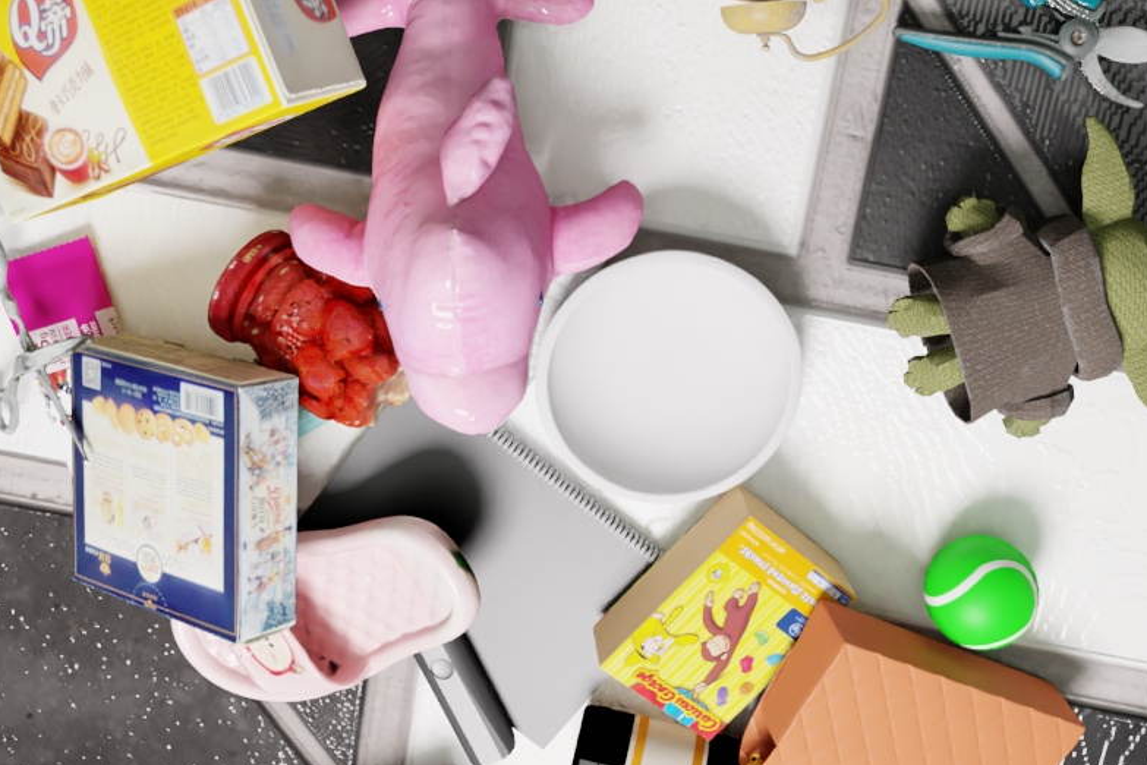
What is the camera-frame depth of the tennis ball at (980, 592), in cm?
77.6
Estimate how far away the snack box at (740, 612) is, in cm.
78.9
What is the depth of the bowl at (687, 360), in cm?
76.4
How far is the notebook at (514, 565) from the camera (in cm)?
81.6
